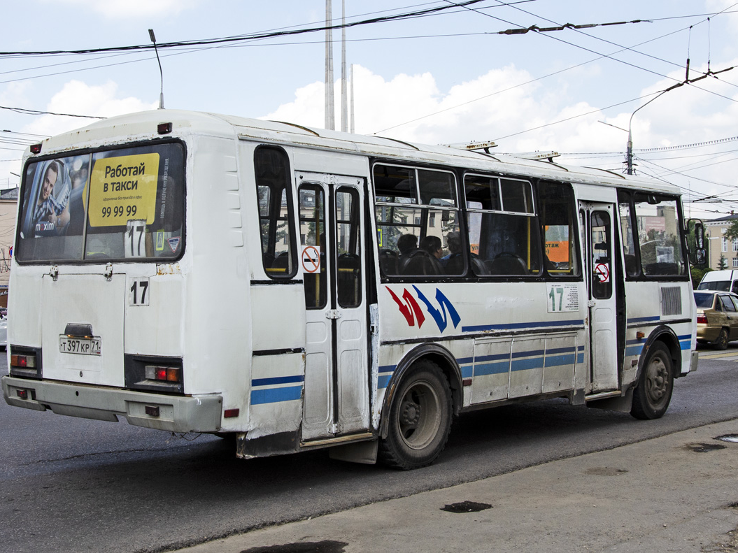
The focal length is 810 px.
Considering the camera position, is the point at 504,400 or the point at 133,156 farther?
the point at 504,400

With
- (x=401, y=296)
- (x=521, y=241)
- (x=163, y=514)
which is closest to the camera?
(x=163, y=514)

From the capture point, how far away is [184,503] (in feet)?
20.0

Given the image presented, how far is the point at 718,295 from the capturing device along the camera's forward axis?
909 inches

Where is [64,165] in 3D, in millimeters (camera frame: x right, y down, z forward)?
(-2540, -926, 6652)

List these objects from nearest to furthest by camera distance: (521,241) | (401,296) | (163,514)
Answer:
1. (163,514)
2. (401,296)
3. (521,241)

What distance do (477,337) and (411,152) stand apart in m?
1.91

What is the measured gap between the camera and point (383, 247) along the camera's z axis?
7.14 m

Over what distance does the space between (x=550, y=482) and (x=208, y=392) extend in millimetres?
3121

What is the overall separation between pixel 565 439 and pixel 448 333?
2446 millimetres

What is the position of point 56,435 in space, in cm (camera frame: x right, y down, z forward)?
(-344, 175, 878)

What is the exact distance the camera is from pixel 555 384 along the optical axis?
8856 mm

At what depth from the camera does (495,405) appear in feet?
27.0

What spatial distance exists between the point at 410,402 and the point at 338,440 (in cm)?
108

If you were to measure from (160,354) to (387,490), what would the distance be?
2.21 meters

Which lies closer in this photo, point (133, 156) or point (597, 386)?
point (133, 156)

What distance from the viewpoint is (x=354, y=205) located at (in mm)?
6936

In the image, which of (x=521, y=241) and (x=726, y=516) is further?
(x=521, y=241)

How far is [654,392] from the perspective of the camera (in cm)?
1042

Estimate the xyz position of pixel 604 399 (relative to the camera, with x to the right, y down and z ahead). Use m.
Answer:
(2.87, 1.50, 9.92)

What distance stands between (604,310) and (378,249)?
3.72 meters

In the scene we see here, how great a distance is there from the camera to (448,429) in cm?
767

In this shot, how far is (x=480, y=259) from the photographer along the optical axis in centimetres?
808
